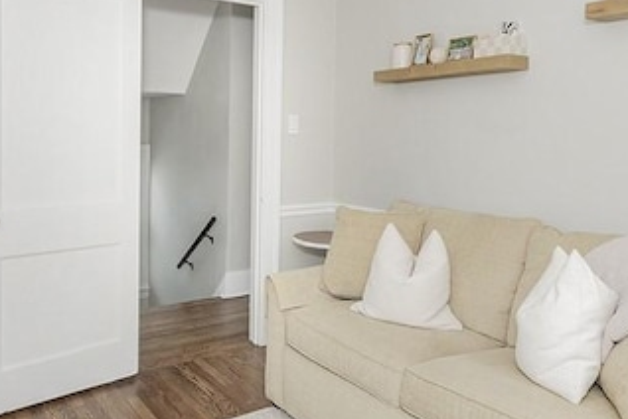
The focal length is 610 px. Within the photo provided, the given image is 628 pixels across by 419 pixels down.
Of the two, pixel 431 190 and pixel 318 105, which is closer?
pixel 431 190

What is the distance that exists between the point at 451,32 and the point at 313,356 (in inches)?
71.1

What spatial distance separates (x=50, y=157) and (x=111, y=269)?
0.66 meters

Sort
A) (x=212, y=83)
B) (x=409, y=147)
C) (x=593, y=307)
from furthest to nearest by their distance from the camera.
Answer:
1. (x=212, y=83)
2. (x=409, y=147)
3. (x=593, y=307)

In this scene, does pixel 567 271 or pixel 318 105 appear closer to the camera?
pixel 567 271

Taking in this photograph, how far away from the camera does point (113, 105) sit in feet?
10.2

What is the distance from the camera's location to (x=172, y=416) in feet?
9.61

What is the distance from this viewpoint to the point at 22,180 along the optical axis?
113 inches

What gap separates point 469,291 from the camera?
2.60m

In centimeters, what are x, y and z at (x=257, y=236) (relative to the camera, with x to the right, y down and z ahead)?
(-35, 16, 386)

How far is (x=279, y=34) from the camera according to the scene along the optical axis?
373 cm

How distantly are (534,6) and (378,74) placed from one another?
1037 millimetres

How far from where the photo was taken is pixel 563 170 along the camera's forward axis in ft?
8.71

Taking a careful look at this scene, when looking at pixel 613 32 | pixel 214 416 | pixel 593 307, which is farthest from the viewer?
pixel 214 416

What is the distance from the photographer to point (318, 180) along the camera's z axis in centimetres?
408

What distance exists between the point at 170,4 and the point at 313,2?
140 cm

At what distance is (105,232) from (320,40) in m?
1.84

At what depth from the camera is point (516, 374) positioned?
2021 millimetres

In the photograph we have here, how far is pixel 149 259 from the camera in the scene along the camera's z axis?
6401 millimetres

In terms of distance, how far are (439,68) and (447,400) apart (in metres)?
1.73

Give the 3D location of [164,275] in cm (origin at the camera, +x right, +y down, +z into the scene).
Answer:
(-145, 63, 609)

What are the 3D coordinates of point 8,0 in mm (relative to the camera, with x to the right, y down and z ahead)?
(-1378, -949, 2724)

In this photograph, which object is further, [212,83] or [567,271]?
[212,83]
